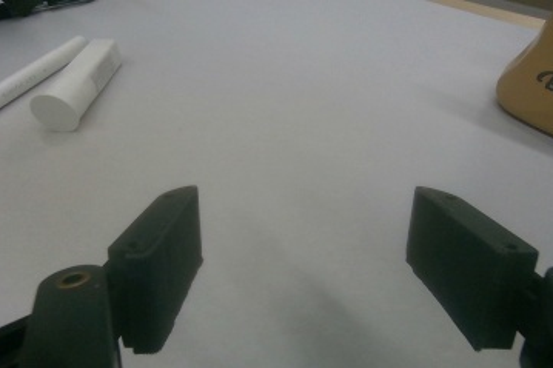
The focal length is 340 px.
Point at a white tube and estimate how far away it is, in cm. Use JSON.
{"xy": [59, 107], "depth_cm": 20.0}
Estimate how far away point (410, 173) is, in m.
0.19
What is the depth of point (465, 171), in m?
0.19
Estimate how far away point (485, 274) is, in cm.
6.9
